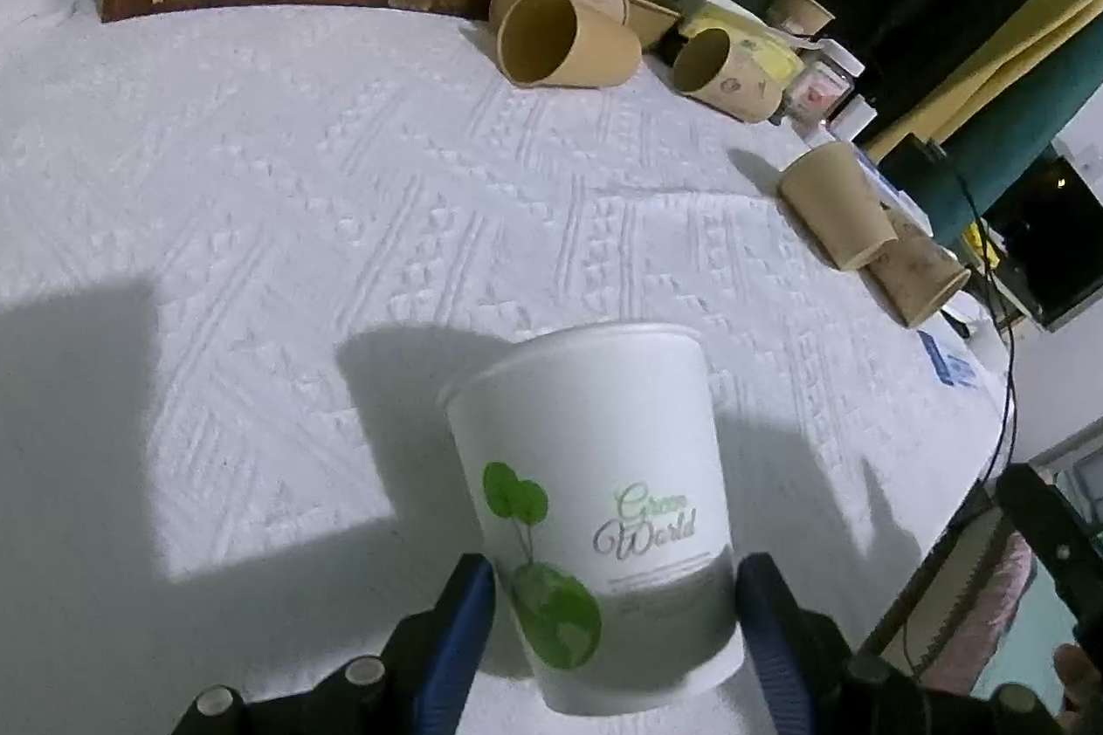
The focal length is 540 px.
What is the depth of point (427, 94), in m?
0.239
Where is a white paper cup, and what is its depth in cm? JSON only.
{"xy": [592, 477], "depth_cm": 10.0}
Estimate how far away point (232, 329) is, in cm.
13.6
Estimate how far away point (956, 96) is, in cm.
71.0
